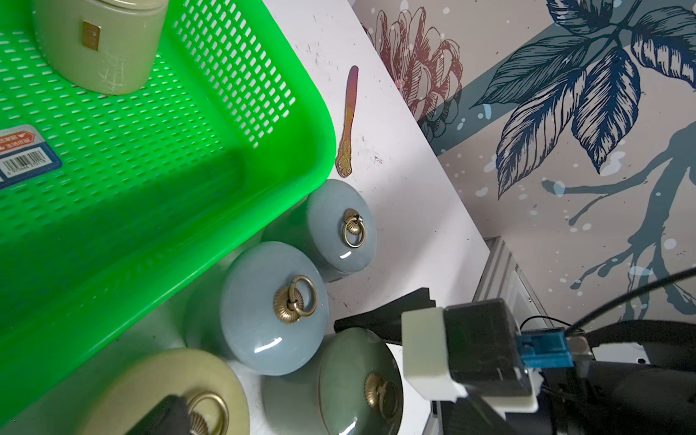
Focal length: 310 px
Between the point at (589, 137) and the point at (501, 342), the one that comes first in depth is the point at (501, 342).
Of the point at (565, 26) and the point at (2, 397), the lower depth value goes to the point at (2, 397).
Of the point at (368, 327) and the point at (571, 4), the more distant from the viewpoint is the point at (571, 4).
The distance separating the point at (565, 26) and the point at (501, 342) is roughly 0.600 meters.
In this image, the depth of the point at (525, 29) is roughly 0.562 meters.
